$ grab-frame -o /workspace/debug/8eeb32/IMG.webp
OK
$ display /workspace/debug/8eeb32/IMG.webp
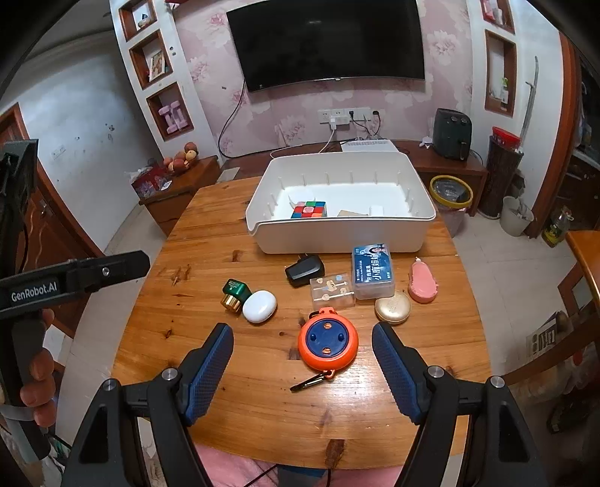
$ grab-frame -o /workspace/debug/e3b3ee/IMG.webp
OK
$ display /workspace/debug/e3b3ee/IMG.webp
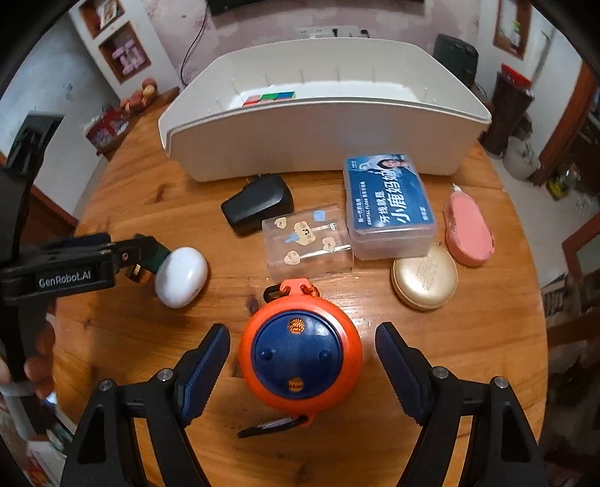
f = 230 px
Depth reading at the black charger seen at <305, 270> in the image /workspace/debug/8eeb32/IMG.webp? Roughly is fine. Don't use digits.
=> thirty-six centimetres
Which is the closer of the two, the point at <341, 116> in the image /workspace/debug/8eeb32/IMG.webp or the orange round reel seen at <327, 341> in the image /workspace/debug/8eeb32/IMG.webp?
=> the orange round reel seen at <327, 341> in the image /workspace/debug/8eeb32/IMG.webp
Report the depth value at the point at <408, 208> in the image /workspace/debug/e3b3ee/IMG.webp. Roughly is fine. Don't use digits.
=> fourteen centimetres
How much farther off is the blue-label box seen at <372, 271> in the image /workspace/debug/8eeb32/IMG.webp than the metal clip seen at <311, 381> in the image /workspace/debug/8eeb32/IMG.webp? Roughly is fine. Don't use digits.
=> five centimetres
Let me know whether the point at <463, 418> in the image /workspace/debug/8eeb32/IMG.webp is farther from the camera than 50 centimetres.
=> no
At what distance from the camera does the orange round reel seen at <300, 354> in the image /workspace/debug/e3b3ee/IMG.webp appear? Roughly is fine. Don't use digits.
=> twelve centimetres
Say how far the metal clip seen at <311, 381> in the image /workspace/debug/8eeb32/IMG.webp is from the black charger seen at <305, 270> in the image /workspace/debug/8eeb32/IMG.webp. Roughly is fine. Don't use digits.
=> seventeen centimetres
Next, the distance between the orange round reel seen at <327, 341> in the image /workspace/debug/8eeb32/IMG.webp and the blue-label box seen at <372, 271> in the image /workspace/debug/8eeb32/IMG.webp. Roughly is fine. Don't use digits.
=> eleven centimetres
